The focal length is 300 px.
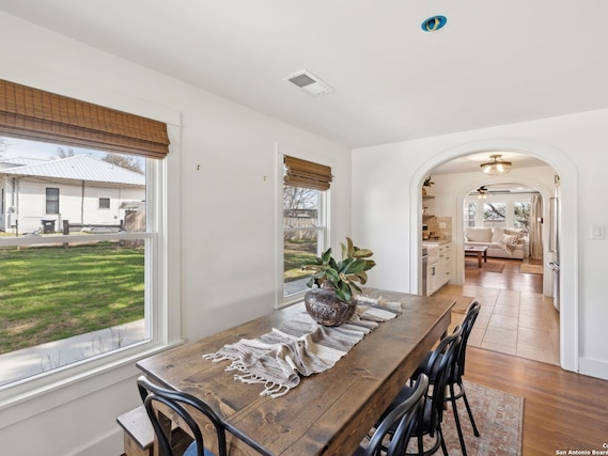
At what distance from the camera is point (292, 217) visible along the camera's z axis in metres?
3.26

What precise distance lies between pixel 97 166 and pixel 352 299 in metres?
1.70

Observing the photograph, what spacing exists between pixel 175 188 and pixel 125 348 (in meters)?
1.07

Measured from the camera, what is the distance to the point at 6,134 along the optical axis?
4.63ft

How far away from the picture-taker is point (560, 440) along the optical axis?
190 cm

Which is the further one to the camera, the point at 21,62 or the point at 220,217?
the point at 220,217

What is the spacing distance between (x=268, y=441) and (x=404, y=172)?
3.41m

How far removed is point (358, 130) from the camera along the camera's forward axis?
3.30 m

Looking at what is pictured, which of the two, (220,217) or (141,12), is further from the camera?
(220,217)

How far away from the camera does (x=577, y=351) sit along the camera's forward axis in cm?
274

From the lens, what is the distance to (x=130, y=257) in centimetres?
197

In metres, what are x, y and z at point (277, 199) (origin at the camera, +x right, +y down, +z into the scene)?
(-0.26, -0.28, 2.93)

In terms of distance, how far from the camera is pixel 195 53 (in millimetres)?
1790

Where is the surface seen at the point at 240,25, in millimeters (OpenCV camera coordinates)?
(-317, -1022, 1523)

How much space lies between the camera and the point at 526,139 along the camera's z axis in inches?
116

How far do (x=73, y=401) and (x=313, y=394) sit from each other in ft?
4.73

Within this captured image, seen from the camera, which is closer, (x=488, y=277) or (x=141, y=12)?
(x=141, y=12)

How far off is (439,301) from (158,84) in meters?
2.52

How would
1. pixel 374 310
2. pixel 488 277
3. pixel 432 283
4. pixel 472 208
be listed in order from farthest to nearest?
pixel 472 208, pixel 488 277, pixel 432 283, pixel 374 310

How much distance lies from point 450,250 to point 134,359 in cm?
602

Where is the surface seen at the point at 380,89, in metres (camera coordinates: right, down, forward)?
(0.57, -1.03, 2.24)

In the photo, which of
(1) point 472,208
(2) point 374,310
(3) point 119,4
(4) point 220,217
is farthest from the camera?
(1) point 472,208

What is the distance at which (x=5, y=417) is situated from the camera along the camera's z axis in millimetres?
1431
